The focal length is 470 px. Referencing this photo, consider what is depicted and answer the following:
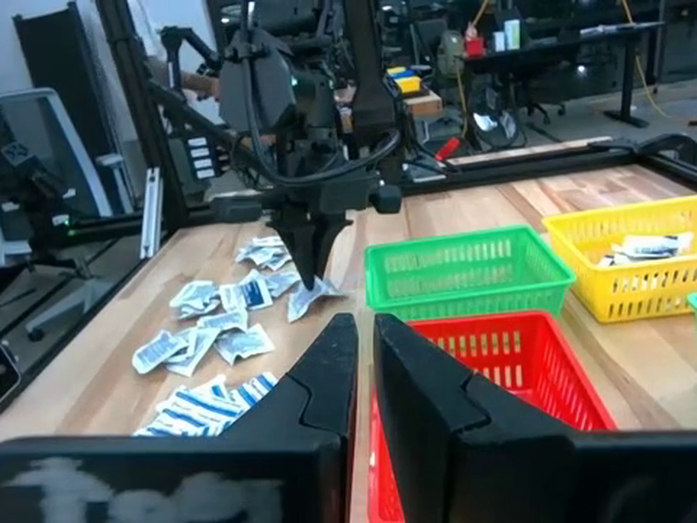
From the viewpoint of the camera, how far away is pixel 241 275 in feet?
1.88

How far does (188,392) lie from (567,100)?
493.2 cm

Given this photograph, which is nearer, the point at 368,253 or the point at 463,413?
the point at 463,413

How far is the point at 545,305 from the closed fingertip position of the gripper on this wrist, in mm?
278

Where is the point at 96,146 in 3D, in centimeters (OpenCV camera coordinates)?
(-144.2, -66.1, 262.2)

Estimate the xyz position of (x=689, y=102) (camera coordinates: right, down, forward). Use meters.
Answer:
(2.948, -1.378, 4.165)

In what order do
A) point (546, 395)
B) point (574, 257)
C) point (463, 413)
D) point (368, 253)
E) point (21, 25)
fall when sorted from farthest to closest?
point (21, 25) > point (368, 253) > point (574, 257) > point (546, 395) > point (463, 413)

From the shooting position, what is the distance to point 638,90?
4.56 metres

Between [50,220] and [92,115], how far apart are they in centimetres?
227.6

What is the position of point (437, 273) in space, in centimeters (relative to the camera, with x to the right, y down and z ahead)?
(8.6, 1.2, 45.9)

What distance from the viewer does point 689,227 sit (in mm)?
443

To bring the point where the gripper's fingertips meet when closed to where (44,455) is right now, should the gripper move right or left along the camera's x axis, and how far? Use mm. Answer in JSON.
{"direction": "left", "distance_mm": 28}

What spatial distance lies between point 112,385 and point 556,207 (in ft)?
1.80

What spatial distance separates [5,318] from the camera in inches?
95.01

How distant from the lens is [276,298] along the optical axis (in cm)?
50.5

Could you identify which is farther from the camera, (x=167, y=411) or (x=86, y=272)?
(x=86, y=272)

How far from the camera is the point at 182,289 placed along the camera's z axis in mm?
555

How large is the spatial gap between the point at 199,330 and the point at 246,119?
204 mm

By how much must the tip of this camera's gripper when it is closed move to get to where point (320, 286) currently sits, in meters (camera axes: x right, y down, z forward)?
(-0.036, 0.008, 0.387)

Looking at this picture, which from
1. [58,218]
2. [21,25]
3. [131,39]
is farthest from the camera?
[21,25]

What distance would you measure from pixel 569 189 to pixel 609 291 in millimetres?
346

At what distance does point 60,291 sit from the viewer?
263.4cm

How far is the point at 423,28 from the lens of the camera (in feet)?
13.11

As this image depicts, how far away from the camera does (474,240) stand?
17.69 inches

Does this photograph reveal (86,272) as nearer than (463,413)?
No

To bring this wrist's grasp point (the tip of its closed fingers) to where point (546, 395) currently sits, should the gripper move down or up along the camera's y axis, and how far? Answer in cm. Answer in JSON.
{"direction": "down", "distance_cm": 6.5}

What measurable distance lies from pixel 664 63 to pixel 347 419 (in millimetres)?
5954
